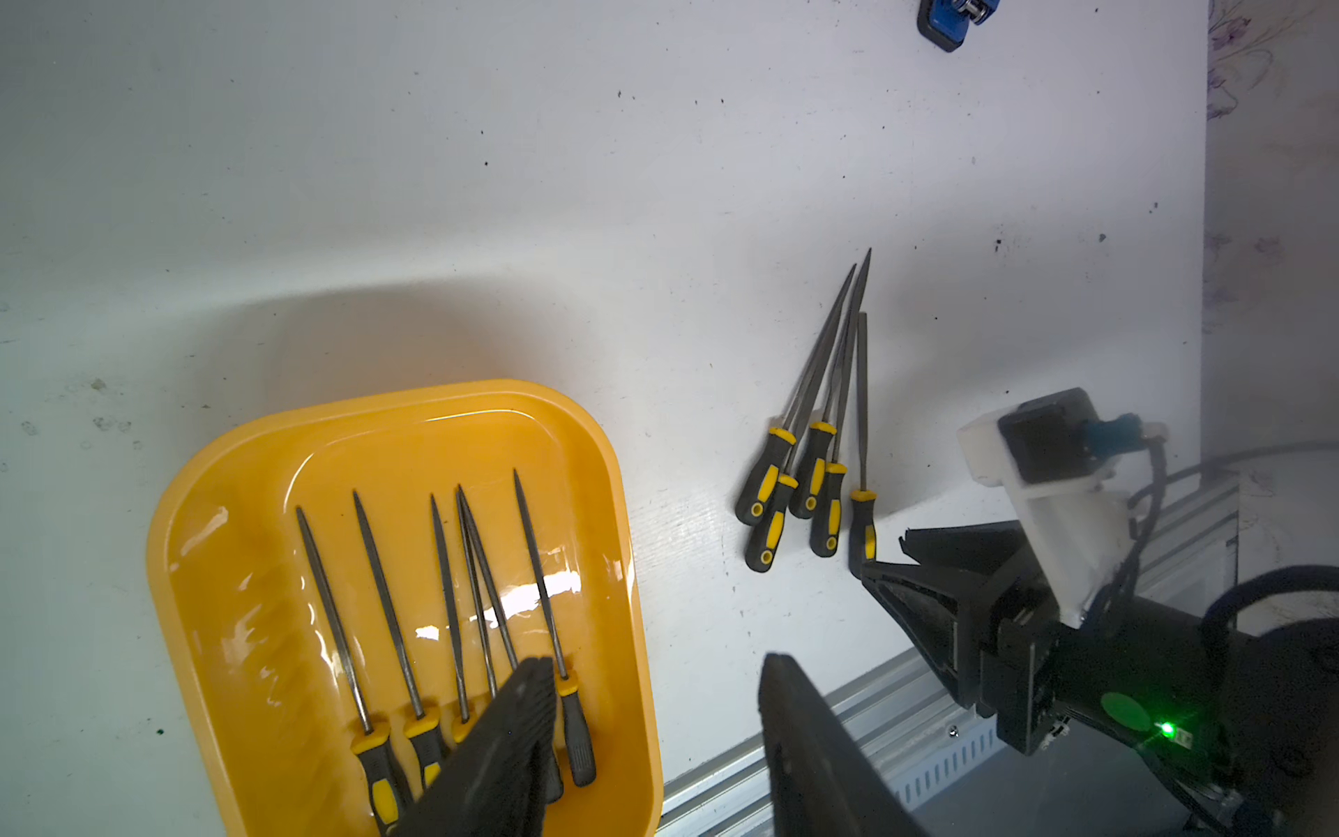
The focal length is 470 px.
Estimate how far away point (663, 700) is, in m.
0.307
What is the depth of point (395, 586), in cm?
24.3
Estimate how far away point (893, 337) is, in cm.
33.7
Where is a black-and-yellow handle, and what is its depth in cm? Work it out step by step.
Position in the image: (764, 475)
Edge pixels: (742, 522), (786, 430)
Size in pixels = √((786 − 742)² + (522 − 430)²) = 102 px
Actual size ≈ 6.3 cm
Depth = focal length × actual size ÷ size in pixels = 470 × 6.3 ÷ 102 = 29.0 cm
